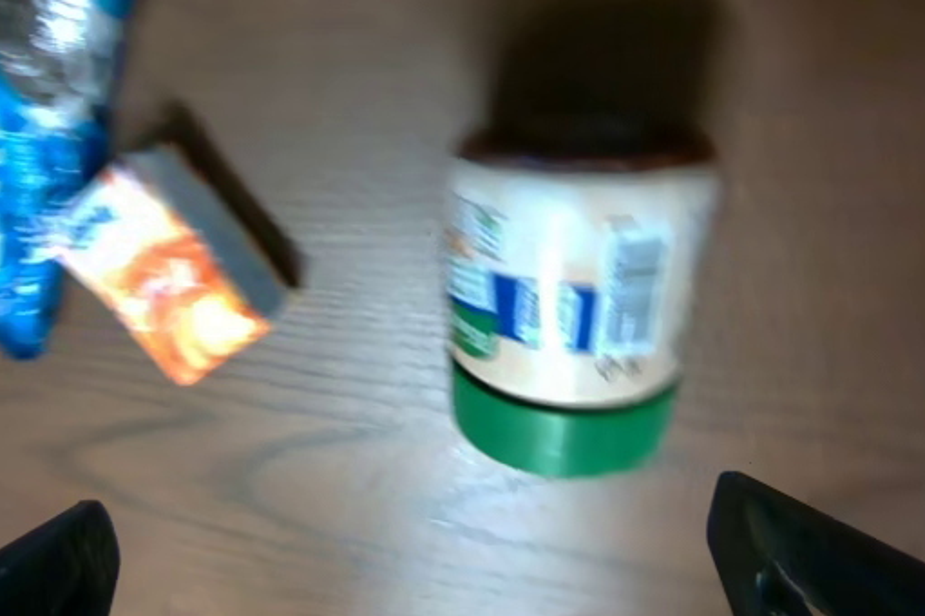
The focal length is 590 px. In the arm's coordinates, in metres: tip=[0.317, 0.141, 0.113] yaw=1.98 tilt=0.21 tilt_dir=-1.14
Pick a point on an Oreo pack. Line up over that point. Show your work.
Oreo pack: pixel (4, 173)
Spot straight below the gripper: (452, 348)
Error right in the image: about -0.167 m
Error up in the image: about 0.033 m
Image right, in the arm's axes = (cos(yaw), sin(yaw)) = (cos(1.98), sin(1.98)) = (-0.398, 0.917)
Image up, in the arm's axes = (-sin(yaw), cos(yaw)) = (-0.917, -0.398)
Move = error right * image right + error up * image up = -0.167 * (-0.398, 0.917) + 0.033 * (-0.917, -0.398) = (0.036, -0.166) m
Goal = tip + move = (0.317, 0.141) + (0.036, -0.166) = (0.353, -0.025) m
Distance to move = sqrt(0.036^2 + (-0.166)^2) = 0.170 m
Lined up to begin with (within 0.02 m)? 0.170 >= 0.02, so no
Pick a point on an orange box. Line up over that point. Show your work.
Orange box: pixel (167, 272)
Spot straight below the gripper: (452, 348)
Error right in the image: about -0.100 m
Error up in the image: about 0.003 m
Image right, in the arm's axes = (cos(yaw), sin(yaw)) = (cos(1.98), sin(1.98)) = (-0.398, 0.917)
Image up, in the arm's axes = (-sin(yaw), cos(yaw)) = (-0.917, -0.398)
Move = error right * image right + error up * image up = -0.100 * (-0.398, 0.917) + 0.003 * (-0.917, -0.398) = (0.037, -0.093) m
Goal = tip + move = (0.317, 0.141) + (0.037, -0.093) = (0.354, 0.048) m
Distance to move = sqrt(0.037^2 + (-0.093)^2) = 0.100 m
Lined up to begin with (within 0.02 m)? 0.100 >= 0.02, so no
